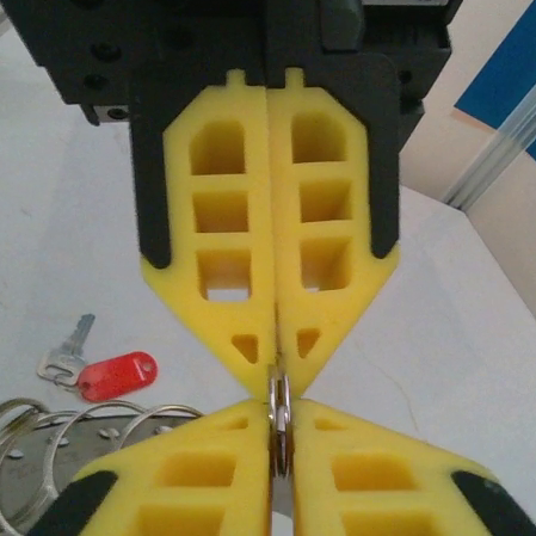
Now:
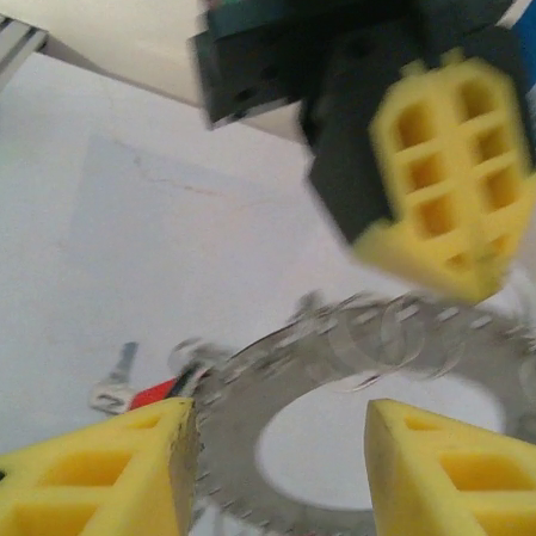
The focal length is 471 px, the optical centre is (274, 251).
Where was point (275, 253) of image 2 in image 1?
hidden
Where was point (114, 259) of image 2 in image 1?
[80, 231]
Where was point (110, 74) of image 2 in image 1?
hidden
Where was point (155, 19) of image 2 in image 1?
out of view
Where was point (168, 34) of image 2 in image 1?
hidden
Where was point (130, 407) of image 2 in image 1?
[80, 380]
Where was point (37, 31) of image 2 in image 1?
hidden
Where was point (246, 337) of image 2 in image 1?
hidden
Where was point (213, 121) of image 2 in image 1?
moved
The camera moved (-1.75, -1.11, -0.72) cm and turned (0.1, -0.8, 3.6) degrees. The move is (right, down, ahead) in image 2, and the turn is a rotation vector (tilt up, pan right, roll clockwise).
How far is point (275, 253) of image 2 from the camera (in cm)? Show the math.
In image 1: hidden, so can't triangulate
Depth by eye ≈ 45.0 cm
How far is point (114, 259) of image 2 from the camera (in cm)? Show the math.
In image 1: (80, 231)
Lens distortion: small
Corrected for the turn = (80, 231) rotated by (-0.1, 0.8, -3.6) degrees = (87, 244)
Disparity in x = 87 − 114 = -27 px
Pixels from centre = 87 − 274 = -187 px
Depth = (focal length × move right − pixels from centre × move ahead) ÷ disparity = (471 × (-1.75) − (-187) × (-0.72)) ÷ (-27) = (-824.25 − 134.64) ÷ (-27) = -958.89 ÷ (-27) = 35.5 cm
